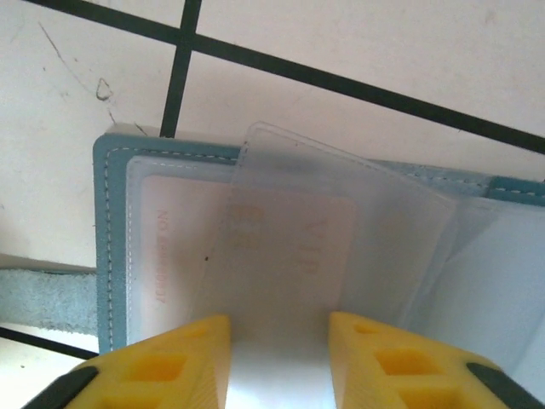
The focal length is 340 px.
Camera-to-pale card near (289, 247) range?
90 mm

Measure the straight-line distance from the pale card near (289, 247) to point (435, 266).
41 mm

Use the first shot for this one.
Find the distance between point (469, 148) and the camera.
85 mm

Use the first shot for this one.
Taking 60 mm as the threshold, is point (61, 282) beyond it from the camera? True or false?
True

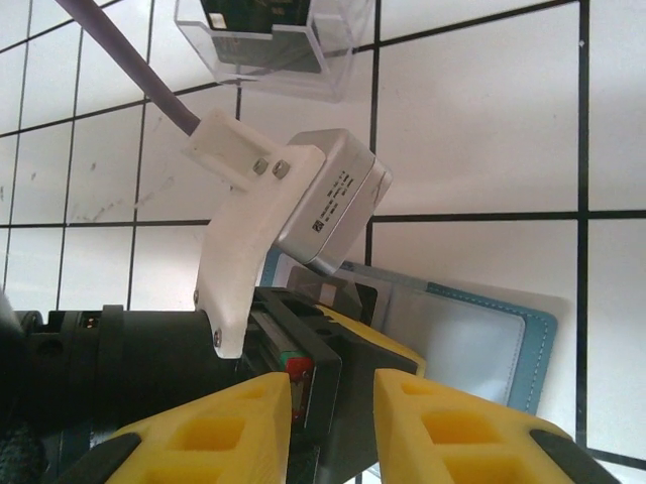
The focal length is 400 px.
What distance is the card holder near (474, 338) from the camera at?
188 mm

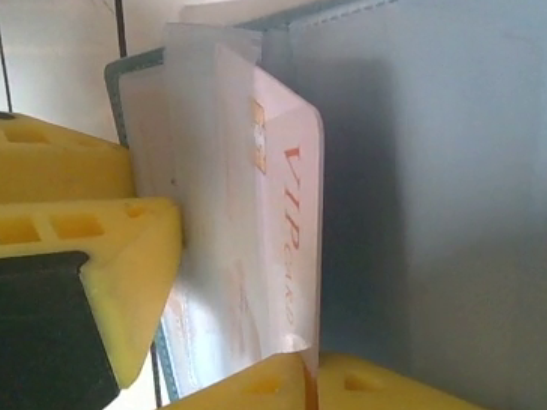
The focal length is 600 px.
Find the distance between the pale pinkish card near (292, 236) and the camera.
93 mm

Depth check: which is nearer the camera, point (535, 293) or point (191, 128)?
Point (535, 293)

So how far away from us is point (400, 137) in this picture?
89 mm

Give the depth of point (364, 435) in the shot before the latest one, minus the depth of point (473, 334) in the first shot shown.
50 mm

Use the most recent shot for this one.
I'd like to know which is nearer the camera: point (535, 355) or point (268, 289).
Point (535, 355)

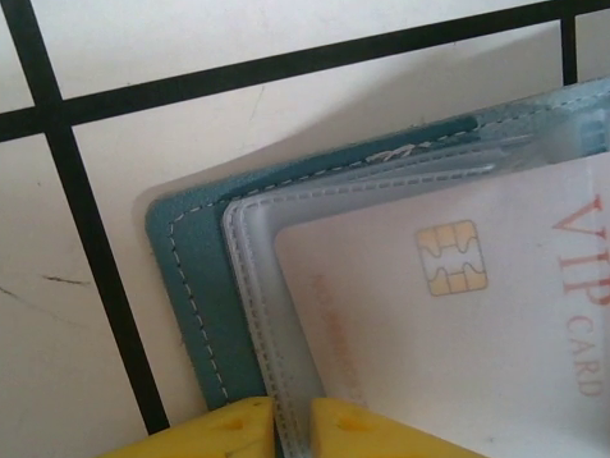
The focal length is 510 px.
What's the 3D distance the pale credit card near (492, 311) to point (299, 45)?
61 mm

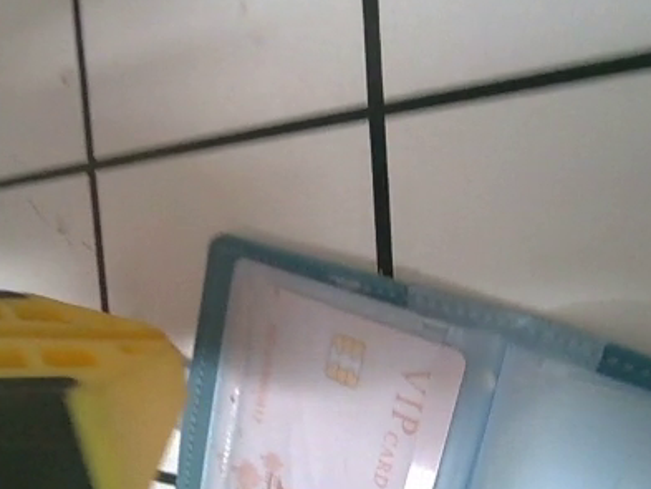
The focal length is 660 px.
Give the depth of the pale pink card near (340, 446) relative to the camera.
161 mm

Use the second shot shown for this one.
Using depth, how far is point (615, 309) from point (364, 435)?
116 mm

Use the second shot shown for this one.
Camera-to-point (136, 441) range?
63 mm

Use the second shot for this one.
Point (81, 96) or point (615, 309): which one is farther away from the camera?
Point (81, 96)

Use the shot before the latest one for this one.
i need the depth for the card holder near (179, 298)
85 mm

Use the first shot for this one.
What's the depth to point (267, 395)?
101 mm

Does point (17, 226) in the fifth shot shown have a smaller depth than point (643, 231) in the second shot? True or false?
False

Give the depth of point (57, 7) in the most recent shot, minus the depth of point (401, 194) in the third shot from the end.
118 mm

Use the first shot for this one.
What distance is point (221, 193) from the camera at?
88 mm

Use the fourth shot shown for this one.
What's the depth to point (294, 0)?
84 mm

